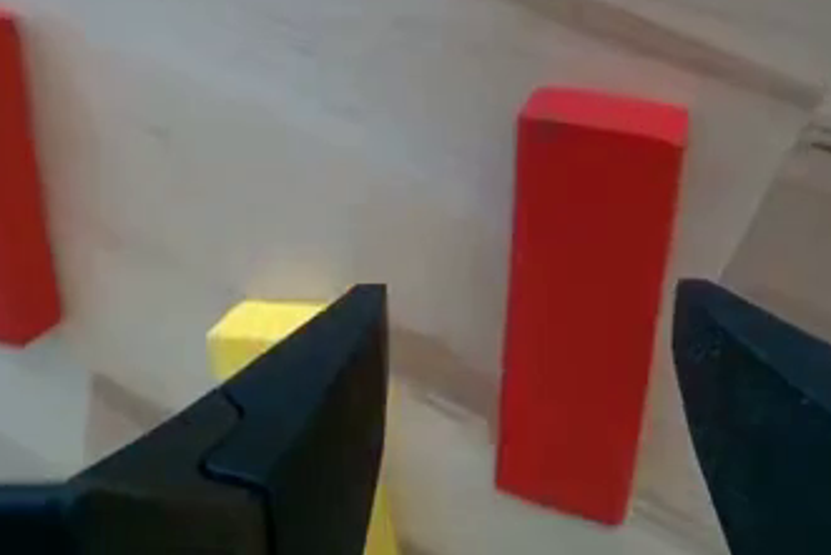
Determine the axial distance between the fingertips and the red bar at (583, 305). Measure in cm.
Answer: That'd be 2.4 cm.
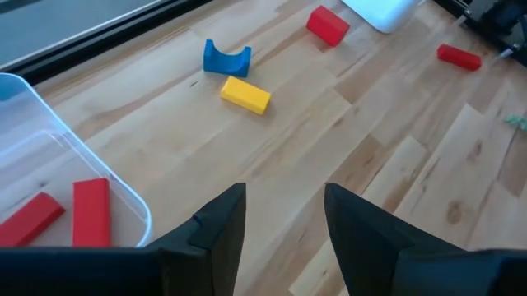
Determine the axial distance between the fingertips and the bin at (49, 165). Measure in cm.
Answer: That'd be 15.7 cm.
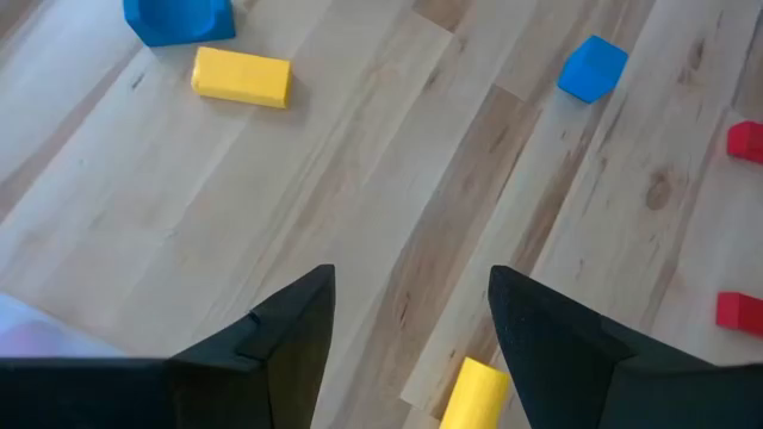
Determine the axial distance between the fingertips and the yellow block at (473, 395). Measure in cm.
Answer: That'd be 8.3 cm.
